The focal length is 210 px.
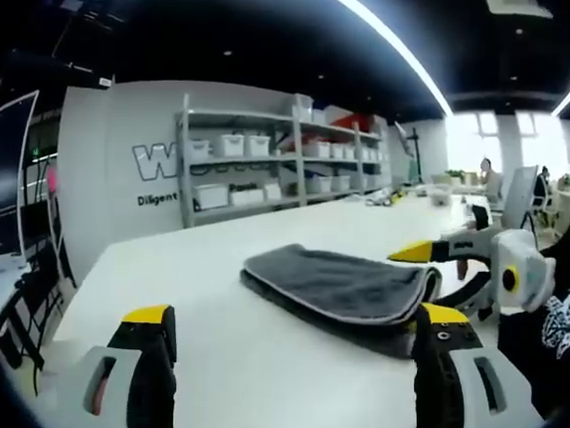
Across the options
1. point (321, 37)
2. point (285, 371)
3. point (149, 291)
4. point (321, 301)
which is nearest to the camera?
point (285, 371)

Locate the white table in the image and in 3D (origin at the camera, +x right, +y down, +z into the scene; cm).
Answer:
(220, 375), at (-7.1, 17.1, 16.7)

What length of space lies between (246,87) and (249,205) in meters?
1.975

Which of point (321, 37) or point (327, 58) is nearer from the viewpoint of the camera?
point (321, 37)

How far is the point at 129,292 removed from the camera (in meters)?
0.343

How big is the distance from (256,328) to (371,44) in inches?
132.69

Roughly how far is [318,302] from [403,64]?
3.936 meters

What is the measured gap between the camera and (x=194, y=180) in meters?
2.581

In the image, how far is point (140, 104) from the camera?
1976 mm

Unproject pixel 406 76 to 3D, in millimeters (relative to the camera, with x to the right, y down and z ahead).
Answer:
(2227, -2580, 2812)

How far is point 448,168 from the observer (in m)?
4.389

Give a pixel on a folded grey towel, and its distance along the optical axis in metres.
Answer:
(339, 286), 0.293 metres

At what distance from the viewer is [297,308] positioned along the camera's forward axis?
0.295 metres

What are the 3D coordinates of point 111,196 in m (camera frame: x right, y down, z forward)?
(-2.063, -0.208, 1.872)

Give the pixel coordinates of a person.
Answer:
[488, 176]

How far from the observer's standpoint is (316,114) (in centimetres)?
307.5

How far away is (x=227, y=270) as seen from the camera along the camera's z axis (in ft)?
1.522

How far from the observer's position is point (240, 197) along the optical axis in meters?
2.617

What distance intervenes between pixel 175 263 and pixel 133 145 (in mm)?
2374

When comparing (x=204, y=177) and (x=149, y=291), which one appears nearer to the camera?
(x=149, y=291)
